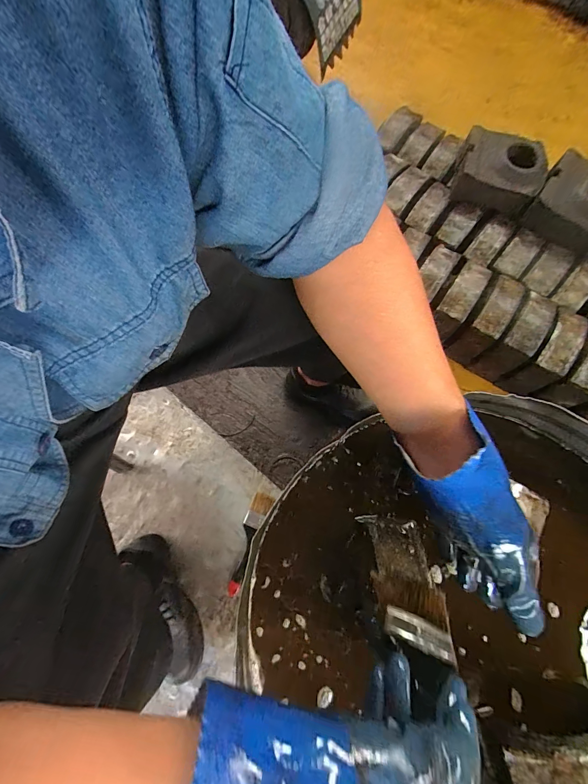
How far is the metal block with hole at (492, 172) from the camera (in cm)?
77.9
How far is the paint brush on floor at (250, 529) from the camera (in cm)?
72.7
